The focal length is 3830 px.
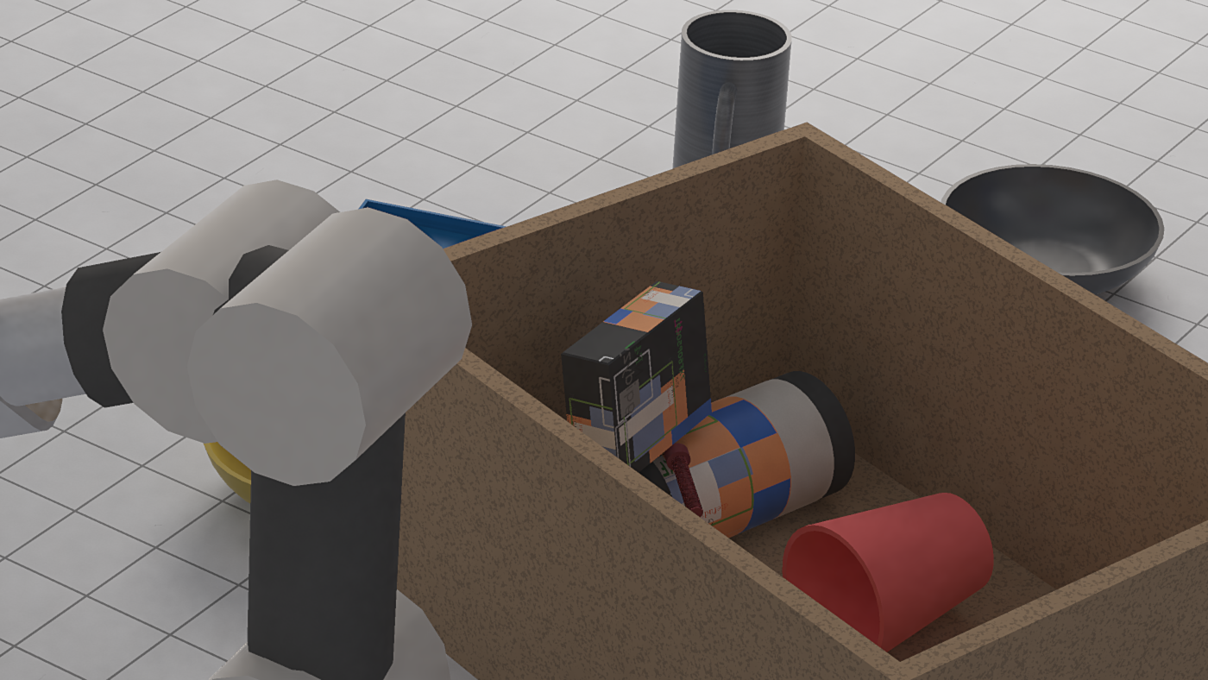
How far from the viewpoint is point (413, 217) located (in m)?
2.257

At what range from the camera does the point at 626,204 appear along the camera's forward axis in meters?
1.958

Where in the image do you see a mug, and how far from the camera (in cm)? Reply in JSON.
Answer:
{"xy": [730, 82], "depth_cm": 224.5}

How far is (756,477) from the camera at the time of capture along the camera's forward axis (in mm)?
1959

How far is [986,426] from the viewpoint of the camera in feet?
6.482

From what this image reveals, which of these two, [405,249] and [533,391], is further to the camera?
[533,391]

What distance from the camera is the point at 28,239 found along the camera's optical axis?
2.229 metres

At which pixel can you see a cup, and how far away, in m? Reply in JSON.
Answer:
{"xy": [892, 564], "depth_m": 1.869}

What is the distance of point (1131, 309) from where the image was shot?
2.222m

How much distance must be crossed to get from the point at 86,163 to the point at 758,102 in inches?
16.03

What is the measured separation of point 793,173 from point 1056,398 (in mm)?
203

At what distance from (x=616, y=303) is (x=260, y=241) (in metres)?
0.401

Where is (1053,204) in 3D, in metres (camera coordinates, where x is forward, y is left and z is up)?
(2.291, -0.268, 0.081)

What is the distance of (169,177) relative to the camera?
230.0cm

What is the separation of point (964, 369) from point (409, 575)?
1.011 ft

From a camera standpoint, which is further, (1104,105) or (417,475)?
(1104,105)

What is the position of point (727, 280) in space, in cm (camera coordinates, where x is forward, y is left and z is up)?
(203.5, -6.6, 3.2)

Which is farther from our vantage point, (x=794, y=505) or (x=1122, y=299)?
(x=1122, y=299)

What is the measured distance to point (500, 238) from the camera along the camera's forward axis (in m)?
1.916
